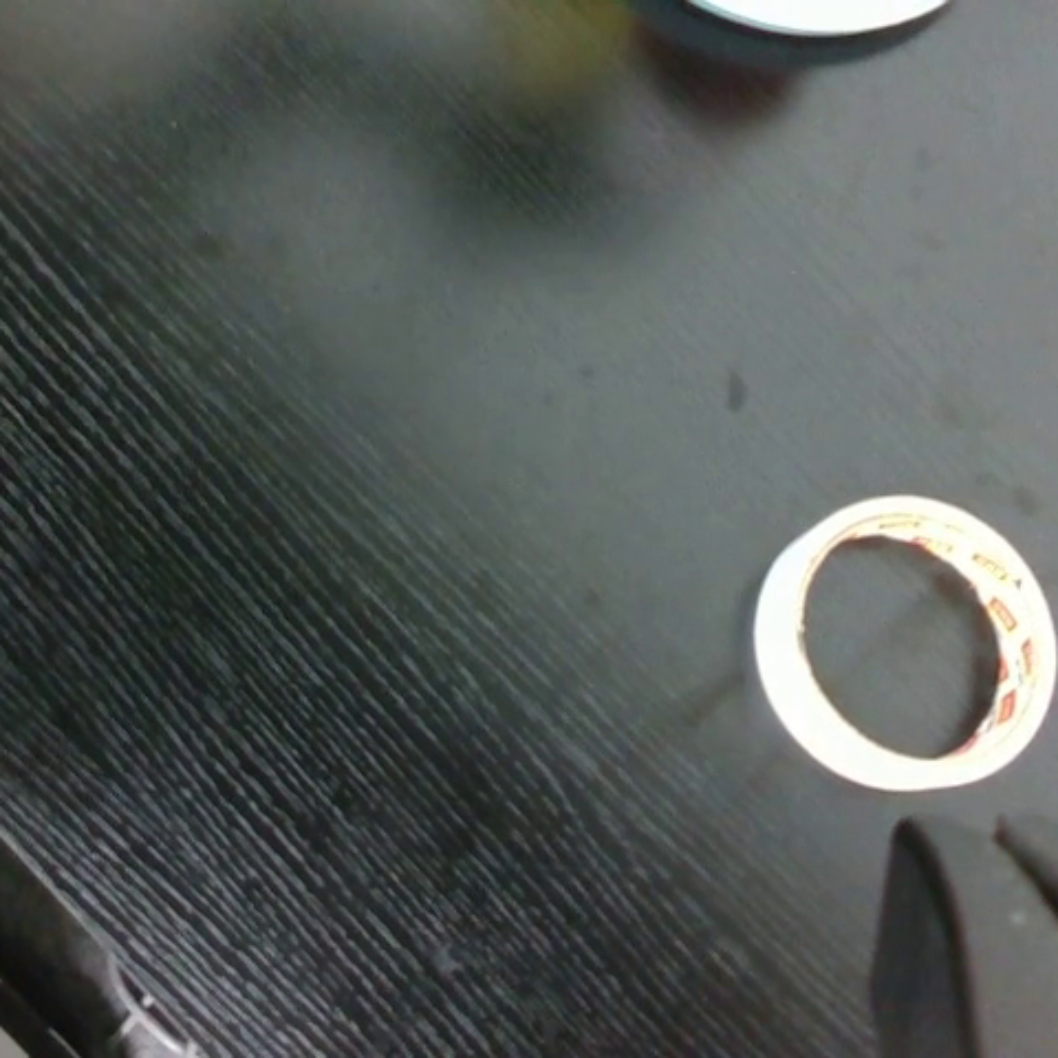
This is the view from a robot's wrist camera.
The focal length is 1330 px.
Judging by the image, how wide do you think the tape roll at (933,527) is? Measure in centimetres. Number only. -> 9.5
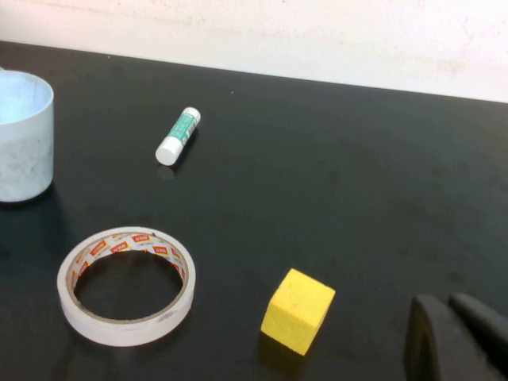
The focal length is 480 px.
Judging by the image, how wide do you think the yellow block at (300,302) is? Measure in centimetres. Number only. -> 3.5
